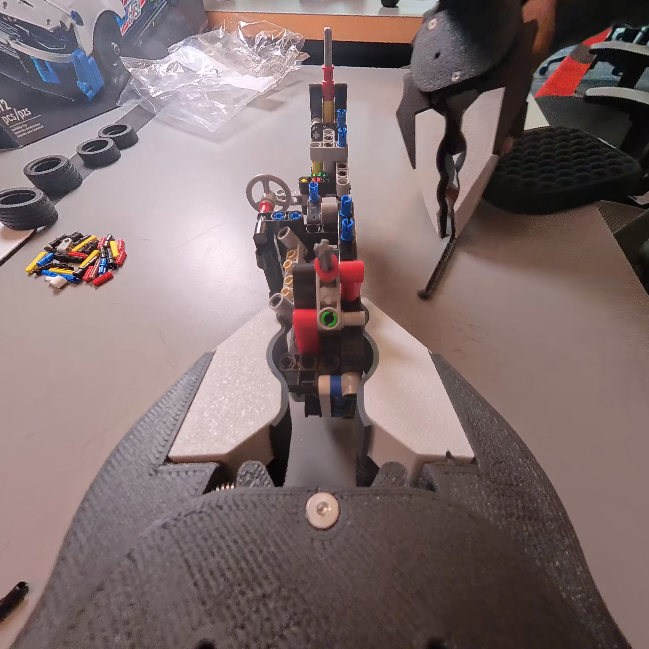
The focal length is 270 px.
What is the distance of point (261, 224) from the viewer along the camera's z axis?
12.7 cm

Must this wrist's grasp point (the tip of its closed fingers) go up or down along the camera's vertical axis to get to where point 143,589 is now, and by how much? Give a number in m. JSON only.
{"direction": "down", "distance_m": 0.054}

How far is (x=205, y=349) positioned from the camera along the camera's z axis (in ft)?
0.645

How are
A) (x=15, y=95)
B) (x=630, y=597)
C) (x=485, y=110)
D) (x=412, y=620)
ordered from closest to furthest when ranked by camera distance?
(x=412, y=620)
(x=630, y=597)
(x=485, y=110)
(x=15, y=95)

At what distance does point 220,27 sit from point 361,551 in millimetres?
696

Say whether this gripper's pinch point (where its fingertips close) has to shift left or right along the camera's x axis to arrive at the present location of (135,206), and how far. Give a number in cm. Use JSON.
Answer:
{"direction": "left", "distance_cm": 20.2}

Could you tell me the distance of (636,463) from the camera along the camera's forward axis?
0.503 ft

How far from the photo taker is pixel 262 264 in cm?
13.8

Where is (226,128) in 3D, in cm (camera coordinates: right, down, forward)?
(-13.9, -27.6, 38.5)

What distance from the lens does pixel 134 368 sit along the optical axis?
189 mm

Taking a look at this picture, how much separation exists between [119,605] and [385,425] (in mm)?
57

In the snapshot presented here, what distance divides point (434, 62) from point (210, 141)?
11.33 inches

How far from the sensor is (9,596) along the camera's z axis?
123 millimetres

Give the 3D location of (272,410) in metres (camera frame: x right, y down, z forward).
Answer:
(-0.014, 0.023, 0.074)

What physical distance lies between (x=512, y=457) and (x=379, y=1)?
82.8 cm

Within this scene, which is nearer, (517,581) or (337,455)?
(517,581)

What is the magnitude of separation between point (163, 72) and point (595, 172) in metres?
0.566

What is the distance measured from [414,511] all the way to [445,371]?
0.047 metres

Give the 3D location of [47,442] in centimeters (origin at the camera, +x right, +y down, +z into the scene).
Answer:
(-16.6, 7.1, 16.3)

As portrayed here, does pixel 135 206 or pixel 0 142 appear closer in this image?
pixel 135 206

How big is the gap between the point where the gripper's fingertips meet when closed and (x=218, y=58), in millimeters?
525

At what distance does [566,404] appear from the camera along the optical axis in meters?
0.172

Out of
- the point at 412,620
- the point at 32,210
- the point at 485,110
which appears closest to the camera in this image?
the point at 412,620

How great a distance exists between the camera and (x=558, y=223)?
0.872ft

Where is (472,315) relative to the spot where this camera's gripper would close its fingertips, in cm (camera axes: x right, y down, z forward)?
(11.4, 0.8, 5.7)

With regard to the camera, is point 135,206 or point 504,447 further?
point 135,206

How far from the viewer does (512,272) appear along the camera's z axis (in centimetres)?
23.3
